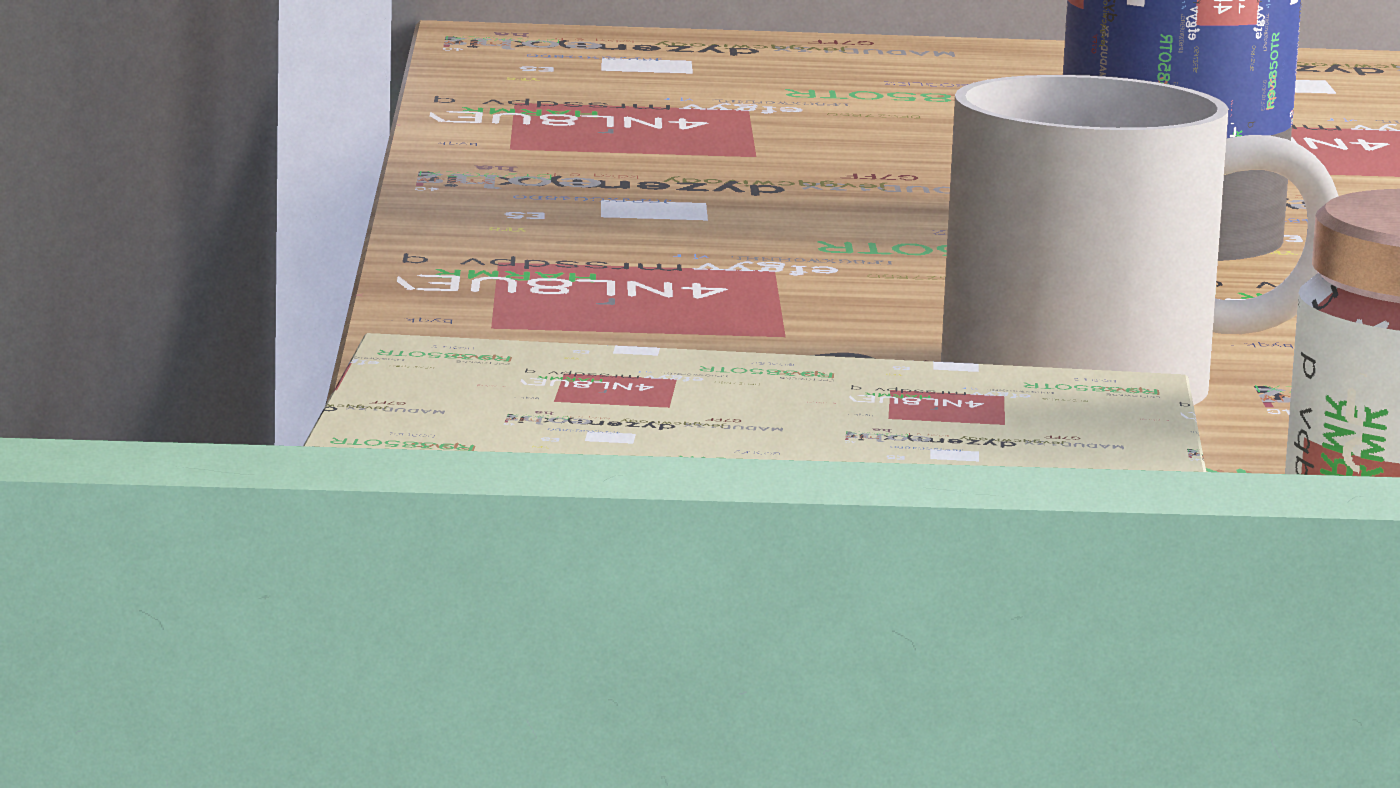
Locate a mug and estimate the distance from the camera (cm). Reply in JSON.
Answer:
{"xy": [1102, 226], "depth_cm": 116.3}

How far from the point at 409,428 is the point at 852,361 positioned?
12.1 cm

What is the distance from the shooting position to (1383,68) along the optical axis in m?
1.70

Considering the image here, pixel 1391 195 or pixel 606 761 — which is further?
pixel 1391 195

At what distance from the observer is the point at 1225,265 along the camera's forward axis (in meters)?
1.36

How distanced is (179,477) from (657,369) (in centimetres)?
42.9

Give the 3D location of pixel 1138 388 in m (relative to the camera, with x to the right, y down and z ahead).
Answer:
(0.101, -0.001, 0.974)

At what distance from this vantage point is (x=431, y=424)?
0.92 meters

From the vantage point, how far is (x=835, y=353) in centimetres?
120.3

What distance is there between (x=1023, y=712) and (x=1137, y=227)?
0.62 m

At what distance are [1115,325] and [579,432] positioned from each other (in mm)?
288

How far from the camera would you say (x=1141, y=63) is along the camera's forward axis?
1.35m

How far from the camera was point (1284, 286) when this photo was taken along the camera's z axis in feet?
3.98

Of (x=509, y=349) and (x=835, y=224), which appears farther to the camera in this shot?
(x=835, y=224)

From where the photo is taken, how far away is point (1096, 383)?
0.98 metres

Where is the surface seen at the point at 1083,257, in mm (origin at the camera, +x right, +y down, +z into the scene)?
(106, -38, 1165)

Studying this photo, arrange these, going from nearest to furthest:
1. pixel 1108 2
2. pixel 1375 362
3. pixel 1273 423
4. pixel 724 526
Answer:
1. pixel 724 526
2. pixel 1375 362
3. pixel 1273 423
4. pixel 1108 2

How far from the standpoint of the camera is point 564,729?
0.56m
